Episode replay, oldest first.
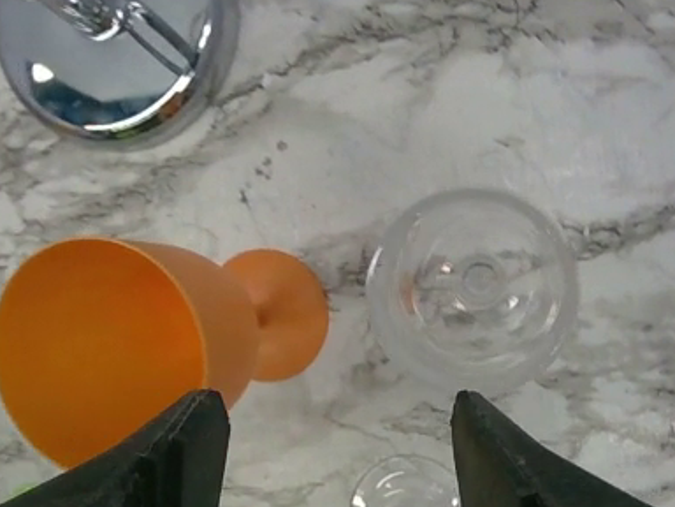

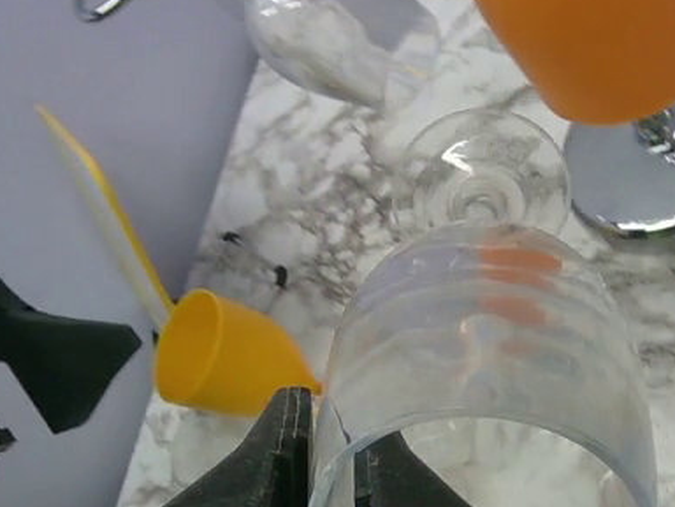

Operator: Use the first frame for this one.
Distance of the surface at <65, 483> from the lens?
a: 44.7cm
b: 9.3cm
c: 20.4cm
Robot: b: 9.3cm
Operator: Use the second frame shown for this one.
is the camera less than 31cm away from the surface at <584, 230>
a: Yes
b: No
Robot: b: No
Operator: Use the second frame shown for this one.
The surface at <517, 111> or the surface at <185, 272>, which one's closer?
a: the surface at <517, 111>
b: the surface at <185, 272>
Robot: a: the surface at <517, 111>
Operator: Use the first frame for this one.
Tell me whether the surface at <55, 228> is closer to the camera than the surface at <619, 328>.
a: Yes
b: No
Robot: b: No
